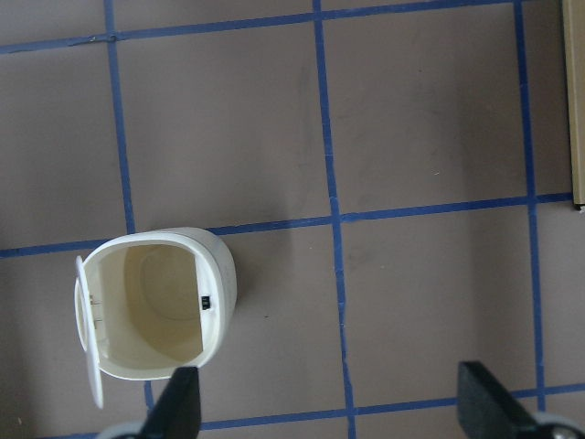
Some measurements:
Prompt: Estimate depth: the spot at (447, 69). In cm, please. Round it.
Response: 50

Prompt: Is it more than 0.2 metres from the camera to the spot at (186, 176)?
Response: yes

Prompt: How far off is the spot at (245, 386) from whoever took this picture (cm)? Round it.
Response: 52

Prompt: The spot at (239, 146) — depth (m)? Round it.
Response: 0.50

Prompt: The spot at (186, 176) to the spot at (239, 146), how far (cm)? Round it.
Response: 7

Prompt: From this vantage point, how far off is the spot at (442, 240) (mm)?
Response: 510

